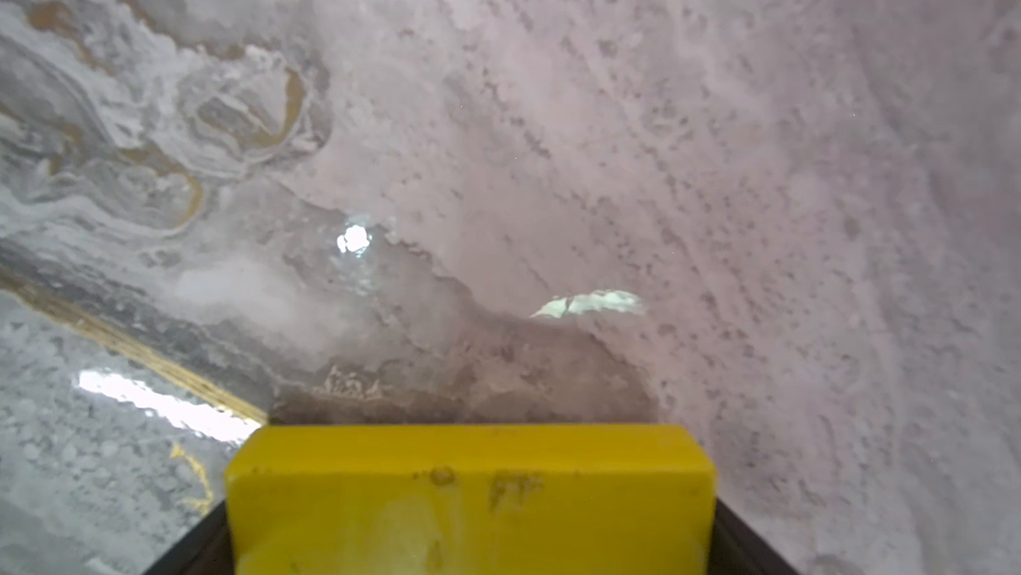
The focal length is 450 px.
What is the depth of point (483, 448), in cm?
8.6
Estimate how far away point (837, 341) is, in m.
0.098
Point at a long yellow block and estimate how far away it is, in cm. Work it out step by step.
Pixel: (373, 516)
Edge pixels: (230, 519), (713, 515)
Apparent span = sqrt((713 - 230)^2 + (519 - 515)^2) = 483 px
True span ≈ 8.8 cm
Distance from the camera = focal length * true span / apparent span = 450 * 8.8 / 483 = 8.2 cm
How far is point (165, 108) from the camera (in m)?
0.085
